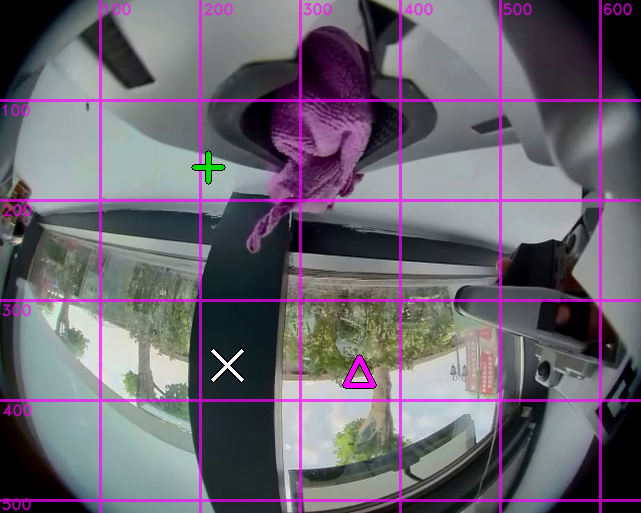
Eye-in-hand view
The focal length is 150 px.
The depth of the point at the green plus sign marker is 0.126 m.
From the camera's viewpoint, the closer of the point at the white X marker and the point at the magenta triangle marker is the point at the white X marker.
